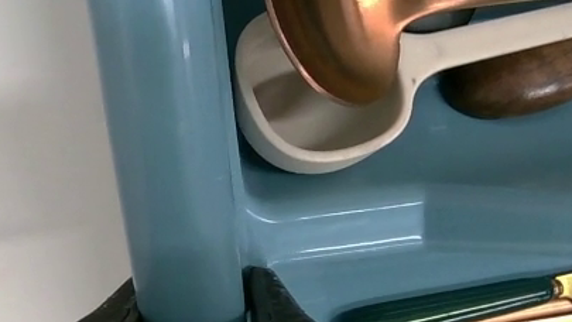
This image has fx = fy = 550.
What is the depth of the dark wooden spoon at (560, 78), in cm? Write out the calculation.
Actual size ≈ 1.8 cm
Edge pixels: (552, 44), (567, 102)
Size in pixels = sqrt((567 - 552)^2 + (102 - 44)^2) = 60 px
Distance = focal length * actual size / size in pixels = 550 * 1.8 / 60 = 16.5 cm
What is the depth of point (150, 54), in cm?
9.4
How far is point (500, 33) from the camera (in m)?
0.15
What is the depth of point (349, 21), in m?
0.14
